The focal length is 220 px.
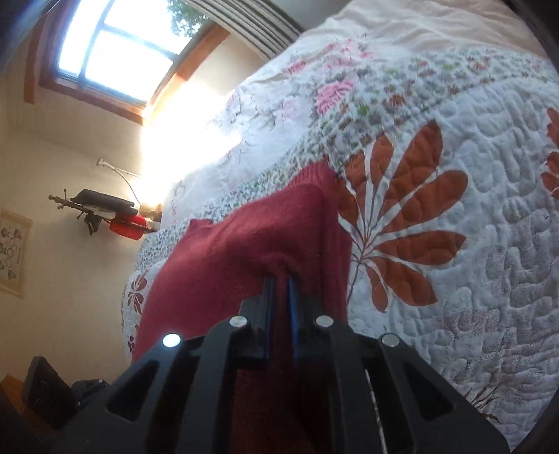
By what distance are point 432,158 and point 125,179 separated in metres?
3.09

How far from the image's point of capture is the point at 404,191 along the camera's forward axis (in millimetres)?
144

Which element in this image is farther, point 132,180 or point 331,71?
point 132,180

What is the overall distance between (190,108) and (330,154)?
6.659 ft

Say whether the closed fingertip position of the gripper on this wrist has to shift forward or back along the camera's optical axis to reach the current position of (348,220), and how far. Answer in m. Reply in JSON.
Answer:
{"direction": "forward", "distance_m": 0.031}

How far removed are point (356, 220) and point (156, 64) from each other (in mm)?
2203

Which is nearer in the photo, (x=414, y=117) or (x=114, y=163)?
(x=414, y=117)

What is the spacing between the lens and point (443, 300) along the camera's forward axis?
0.12 metres

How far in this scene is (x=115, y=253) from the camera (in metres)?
2.00

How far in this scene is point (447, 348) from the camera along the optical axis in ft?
0.37

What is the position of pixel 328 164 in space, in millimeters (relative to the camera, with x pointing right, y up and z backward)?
(48, 65, -208)

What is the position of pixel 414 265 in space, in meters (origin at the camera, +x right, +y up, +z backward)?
(0.100, -0.028, -0.138)

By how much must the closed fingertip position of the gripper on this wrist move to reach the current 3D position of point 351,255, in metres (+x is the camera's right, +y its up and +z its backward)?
(0.050, 0.017, -0.021)

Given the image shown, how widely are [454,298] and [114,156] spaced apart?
312.0cm

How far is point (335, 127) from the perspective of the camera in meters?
0.20

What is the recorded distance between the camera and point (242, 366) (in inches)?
2.63

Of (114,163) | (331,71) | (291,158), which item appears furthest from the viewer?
(114,163)

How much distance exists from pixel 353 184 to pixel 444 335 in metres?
0.15

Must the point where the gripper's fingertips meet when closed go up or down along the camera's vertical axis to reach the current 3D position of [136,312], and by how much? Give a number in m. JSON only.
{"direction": "down", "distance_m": 0.192}

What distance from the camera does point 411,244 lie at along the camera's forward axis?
140mm

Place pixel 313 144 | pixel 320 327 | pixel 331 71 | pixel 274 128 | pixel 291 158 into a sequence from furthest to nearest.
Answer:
pixel 274 128 → pixel 331 71 → pixel 291 158 → pixel 313 144 → pixel 320 327

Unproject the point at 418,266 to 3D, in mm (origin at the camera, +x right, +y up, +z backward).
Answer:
(103, -28, -136)

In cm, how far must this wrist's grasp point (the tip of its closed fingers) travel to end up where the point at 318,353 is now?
6.4

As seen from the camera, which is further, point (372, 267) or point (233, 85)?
point (233, 85)

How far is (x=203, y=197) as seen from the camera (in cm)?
86.5

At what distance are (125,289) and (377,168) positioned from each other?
0.77 metres

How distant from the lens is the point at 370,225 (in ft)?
0.50
